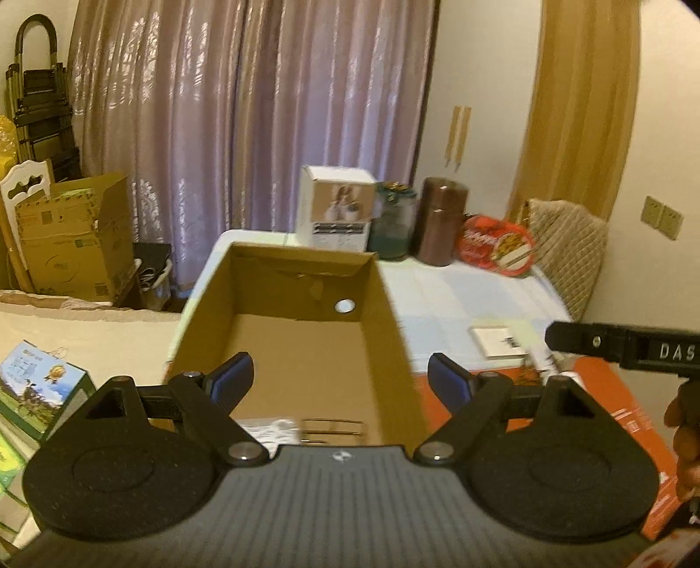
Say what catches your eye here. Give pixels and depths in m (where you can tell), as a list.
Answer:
- curtain [245,114]: 1.260 m
- brown canister [440,227]: 0.714 m
- red food tin [499,247]: 0.741 m
- table [442,302]: 0.619 m
- green glass jar [394,221]
- white carton [335,214]: 0.649 m

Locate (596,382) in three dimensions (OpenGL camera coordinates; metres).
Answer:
(0.467, -0.192, -0.439)

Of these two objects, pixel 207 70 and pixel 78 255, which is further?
pixel 207 70

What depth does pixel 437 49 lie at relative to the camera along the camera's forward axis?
1188 millimetres

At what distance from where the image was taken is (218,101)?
1.28 m

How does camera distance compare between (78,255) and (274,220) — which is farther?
(274,220)

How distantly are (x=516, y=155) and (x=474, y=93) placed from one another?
353mm

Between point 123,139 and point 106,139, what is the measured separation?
10.9 cm

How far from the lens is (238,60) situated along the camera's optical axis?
117.3cm

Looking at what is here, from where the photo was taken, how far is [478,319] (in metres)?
0.58

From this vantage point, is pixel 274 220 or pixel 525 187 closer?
pixel 525 187

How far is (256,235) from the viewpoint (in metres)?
0.77

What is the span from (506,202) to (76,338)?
4.307ft

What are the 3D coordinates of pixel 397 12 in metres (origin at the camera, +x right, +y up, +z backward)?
(0.258, 1.240, -1.133)

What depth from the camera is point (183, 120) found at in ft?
4.23

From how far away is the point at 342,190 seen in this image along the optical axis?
24.58 inches

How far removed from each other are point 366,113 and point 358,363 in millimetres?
1269

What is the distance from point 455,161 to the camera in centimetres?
112.1
